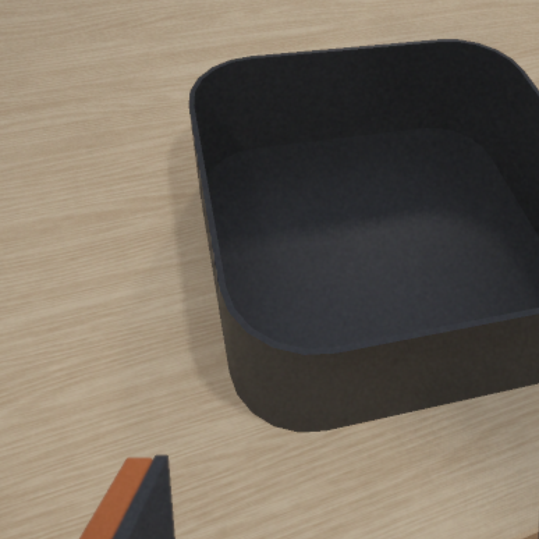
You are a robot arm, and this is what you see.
- How far forward is the bin @ [400, 230], measured from the fingertips along where the gripper points? Report lengths in centimetres.
- Approximately 32.7 cm.
- Is pixel [344, 340] positioned less than 13 cm from the arm's fingertips? True or false?
- False.
- State whether the bin @ [400, 230] appears left or right of the gripper.
- Right.
- Please report the distance between the fingertips and pixel [240, 464]. Report lengths in centimetres.
- Approximately 23.5 cm.
- Tell me the along-axis distance from the gripper's tips to pixel [488, 490]. Report lengths in centimetres.
- Approximately 19.4 cm.
- Should the end effector go left or right so it's aligned with pixel [488, 490]?
- Right.
